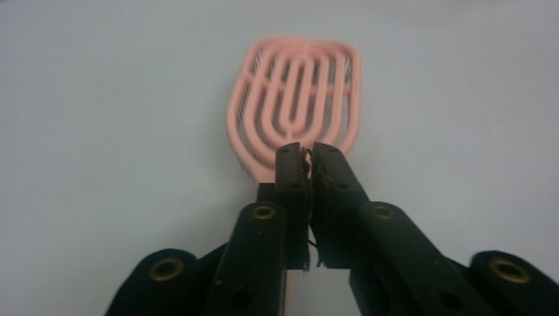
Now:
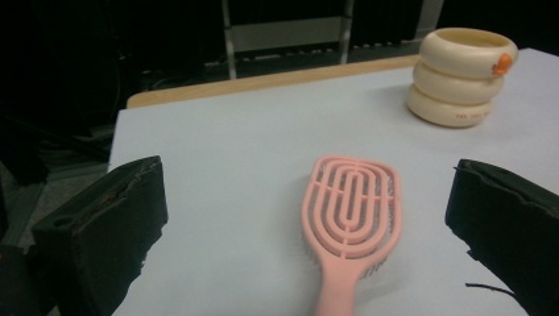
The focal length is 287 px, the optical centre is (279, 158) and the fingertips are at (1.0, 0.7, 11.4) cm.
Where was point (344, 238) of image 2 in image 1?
[284, 145]
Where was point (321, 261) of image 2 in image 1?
[252, 175]
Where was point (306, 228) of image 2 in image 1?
[233, 138]
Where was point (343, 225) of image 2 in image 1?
[283, 129]
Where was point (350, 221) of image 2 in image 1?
[293, 123]
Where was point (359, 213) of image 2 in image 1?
[305, 111]
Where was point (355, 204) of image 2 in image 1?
[300, 101]
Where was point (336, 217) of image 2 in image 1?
[275, 120]
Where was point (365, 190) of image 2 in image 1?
[315, 80]
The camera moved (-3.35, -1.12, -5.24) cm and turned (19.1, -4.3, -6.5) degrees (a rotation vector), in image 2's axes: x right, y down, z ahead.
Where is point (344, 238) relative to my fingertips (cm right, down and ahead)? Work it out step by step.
Match in image 1: (284, 145)
Lens distortion: small
With the camera's turn undone = (284, 145) rotated by (-19.1, 4.3, 6.5) degrees = (302, 245)
Parallax in x = 302 - 344 = -42 px
Pixels from centre = 302 - 279 = 23 px
Depth = (focal length × move right - pixels from centre × move ahead) / parallax = (287 × (-3.35) - 23 × (-5.24)) / (-42) = (-961.45 - (-120.52)) / (-42) = -840.93 / (-42) = 20.0 cm
Right of the camera = (x - centre x) × depth / focal length = (344 - 279) × 20.0 / 287 = 4.5 cm
Down from the camera = (y - centre y) × depth / focal length = (238 - 158) × 20.0 / 287 = 5.6 cm
From the fingertips = (right, down, depth) - fingertips = (4.5, 5.6, 20.0) - (1.0, 0.7, 11.4) = (3.5, 4.9, 8.6) cm
Is that point where the fingertips would close? no
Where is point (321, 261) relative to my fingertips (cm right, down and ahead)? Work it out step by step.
Match in image 1: (252, 175)
Lens distortion: small
With the camera's turn undone = (252, 175) rotated by (-19.1, 4.3, 6.5) degrees = (265, 274)
Parallax in x = 265 - 321 = -56 px
Pixels from centre = 265 - 279 = -14 px
Depth = (focal length × move right - pixels from centre × move ahead) / parallax = (287 × (-3.35) - (-14) × (-5.24)) / (-56) = (-961.45 - 73.36) / (-56) = -1034.81 / (-56) = 18.5 cm
Right of the camera = (x - centre x) × depth / focal length = (321 - 279) × 18.5 / 287 = 2.7 cm
Down from the camera = (y - centre y) × depth / focal length = (261 - 158) × 18.5 / 287 = 6.6 cm
From the fingertips = (right, down, depth) - fingertips = (2.7, 6.6, 18.5) - (1.0, 0.7, 11.4) = (1.7, 5.9, 7.1) cm
Is that point where the fingertips would close? no
